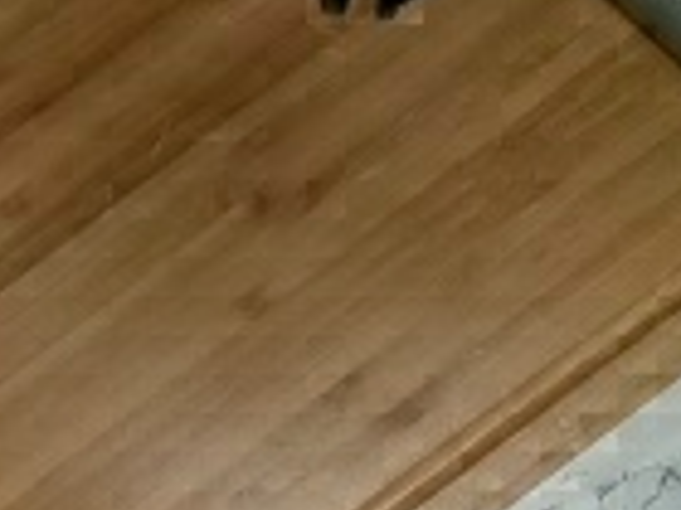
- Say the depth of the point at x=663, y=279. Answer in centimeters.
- 44.1 cm
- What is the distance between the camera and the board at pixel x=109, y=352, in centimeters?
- 43.1 cm
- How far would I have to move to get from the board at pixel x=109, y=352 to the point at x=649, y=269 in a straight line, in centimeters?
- 15.4 cm
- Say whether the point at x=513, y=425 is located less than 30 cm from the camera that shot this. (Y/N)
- N
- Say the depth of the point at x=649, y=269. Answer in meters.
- 0.441 m
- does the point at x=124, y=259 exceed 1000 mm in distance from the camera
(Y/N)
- N
